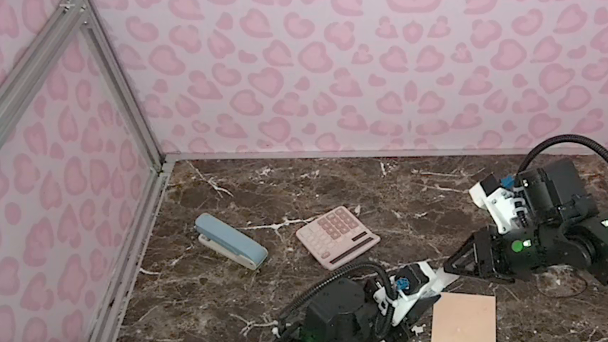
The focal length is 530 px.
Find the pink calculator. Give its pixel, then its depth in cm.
(337, 235), 106.6 cm
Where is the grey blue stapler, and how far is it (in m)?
(224, 239), 1.028 m
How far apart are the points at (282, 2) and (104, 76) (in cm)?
39.2
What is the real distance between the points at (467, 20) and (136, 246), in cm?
80.8
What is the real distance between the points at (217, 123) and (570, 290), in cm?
82.8
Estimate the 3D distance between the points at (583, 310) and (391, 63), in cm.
60.4
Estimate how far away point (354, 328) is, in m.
0.657
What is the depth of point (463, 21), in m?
1.023
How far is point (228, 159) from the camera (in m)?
1.225
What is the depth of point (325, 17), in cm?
101.2
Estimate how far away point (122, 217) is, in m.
1.150
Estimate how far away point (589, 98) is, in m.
1.159
